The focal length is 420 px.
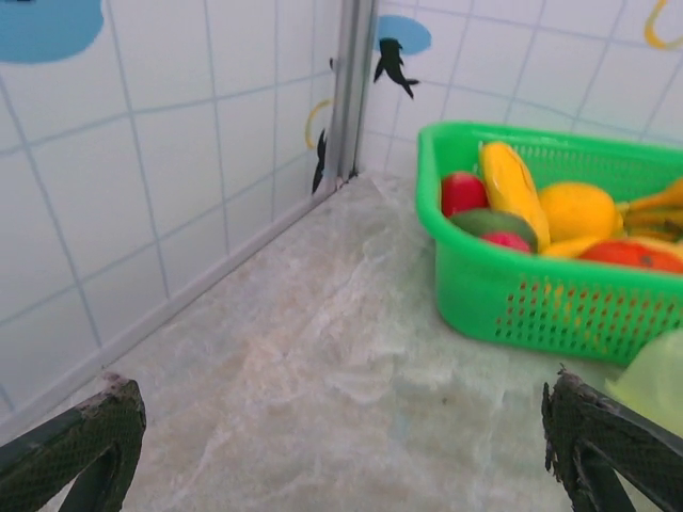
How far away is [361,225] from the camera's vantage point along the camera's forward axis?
1.446 ft

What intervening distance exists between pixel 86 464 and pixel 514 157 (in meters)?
0.413

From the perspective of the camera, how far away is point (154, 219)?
0.334 meters

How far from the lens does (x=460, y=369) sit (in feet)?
0.939

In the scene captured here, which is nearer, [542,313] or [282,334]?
[542,313]

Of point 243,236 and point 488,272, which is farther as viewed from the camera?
point 243,236

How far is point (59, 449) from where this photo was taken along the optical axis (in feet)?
0.220

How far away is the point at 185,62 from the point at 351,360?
251 millimetres

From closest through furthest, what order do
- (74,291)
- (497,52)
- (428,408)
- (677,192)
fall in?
1. (428,408)
2. (74,291)
3. (677,192)
4. (497,52)

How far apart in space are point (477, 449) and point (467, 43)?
1.425ft

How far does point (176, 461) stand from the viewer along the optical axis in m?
0.217

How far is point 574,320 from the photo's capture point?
268 mm

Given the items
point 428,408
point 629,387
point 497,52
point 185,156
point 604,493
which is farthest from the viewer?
point 497,52

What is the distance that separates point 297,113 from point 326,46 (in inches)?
3.47

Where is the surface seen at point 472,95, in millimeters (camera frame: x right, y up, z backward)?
(159, 196, -501)

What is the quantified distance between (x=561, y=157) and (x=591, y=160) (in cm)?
3.0

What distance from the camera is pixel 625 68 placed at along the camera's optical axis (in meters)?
0.424

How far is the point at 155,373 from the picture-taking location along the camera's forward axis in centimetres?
26.1

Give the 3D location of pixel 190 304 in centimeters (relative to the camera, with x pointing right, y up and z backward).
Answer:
(-11.4, -3.5, -31.7)

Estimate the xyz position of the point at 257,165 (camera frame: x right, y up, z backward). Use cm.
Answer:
(-8.7, 9.8, -44.3)

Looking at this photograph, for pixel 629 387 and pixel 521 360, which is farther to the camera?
pixel 521 360

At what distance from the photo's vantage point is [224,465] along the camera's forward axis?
8.56 inches

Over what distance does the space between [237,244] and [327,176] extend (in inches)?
7.82
